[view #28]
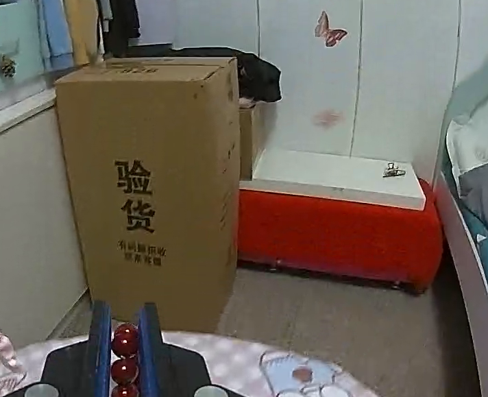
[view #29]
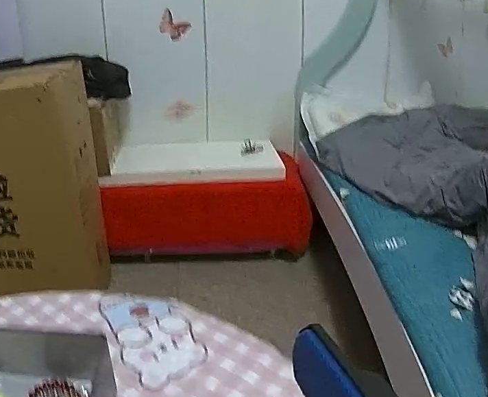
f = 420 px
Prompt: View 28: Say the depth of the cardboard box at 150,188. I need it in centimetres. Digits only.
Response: 111.8

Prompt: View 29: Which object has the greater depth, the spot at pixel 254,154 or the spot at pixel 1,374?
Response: spot at pixel 254,154

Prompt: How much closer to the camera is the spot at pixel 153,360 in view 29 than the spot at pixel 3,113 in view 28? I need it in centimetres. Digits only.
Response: 62.3

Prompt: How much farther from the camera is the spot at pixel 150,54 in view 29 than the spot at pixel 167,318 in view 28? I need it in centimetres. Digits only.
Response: 26.5

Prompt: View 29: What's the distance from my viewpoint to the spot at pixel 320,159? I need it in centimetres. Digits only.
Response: 150.6

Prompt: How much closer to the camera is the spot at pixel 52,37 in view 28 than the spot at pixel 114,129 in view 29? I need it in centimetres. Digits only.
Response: 49.9

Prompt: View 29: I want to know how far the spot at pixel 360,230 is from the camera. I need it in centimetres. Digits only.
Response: 114.5

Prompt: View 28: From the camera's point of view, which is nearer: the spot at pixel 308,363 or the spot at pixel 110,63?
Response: spot at pixel 308,363

